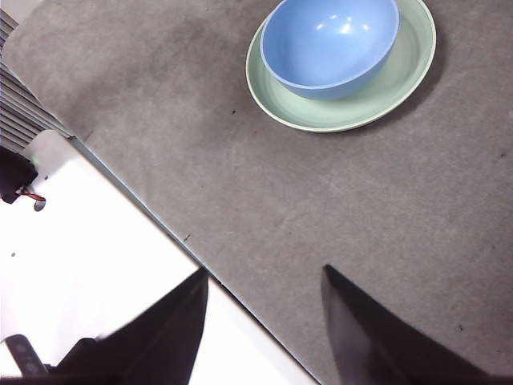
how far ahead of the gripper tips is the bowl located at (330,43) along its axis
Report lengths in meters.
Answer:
0.340 m forward.
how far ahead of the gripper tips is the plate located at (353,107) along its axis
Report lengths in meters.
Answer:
0.284 m forward.
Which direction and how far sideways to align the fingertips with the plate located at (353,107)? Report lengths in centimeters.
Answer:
Maybe 9.6 cm right.
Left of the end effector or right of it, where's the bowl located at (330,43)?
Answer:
That's right.
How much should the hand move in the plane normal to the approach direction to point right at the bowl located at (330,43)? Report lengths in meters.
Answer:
Move 0.076 m right and 0.079 m up.
